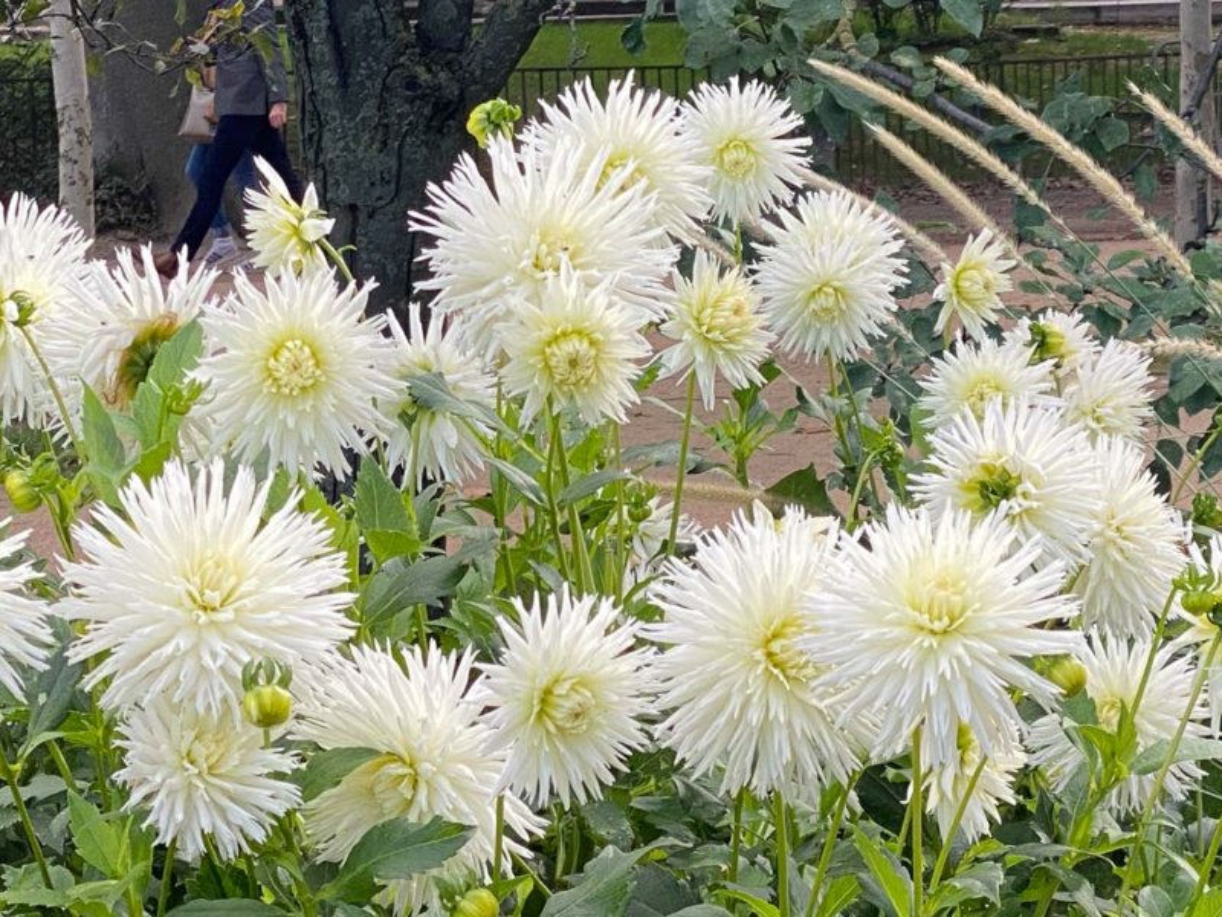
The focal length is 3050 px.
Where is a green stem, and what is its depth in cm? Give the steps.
Position in the image: (682, 462)
Endpoints: (669, 554), (694, 372)
Size in the image = √((694 − 669)² + (554 − 372)²) = 184 px
Real size ≈ 12.1 cm
Distance from the camera = focal length × real size ÷ size in the image = 3050 × 12.1 ÷ 184 = 200.6 cm
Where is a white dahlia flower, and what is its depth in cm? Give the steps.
Position in the image: (750, 661)
Endpoints: (735, 517), (769, 792)
Size in the image = √((769 − 735)² + (792 − 517)²) = 277 px
Real size ≈ 13.9 cm
Distance from the camera = focal length × real size ÷ size in the image = 3050 × 13.9 ÷ 277 = 153.1 cm
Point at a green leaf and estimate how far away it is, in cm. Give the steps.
Position in the image: (394, 855)
Endpoints: (320, 891), (472, 829)
Size in the image = √((472 − 320)² + (891 − 829)²) = 164 px
Real size ≈ 8.4 cm
Distance from the camera = focal length × real size ÷ size in the image = 3050 × 8.4 ÷ 164 = 156.2 cm
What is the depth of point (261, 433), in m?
1.754
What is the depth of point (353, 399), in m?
1.750
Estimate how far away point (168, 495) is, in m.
1.514
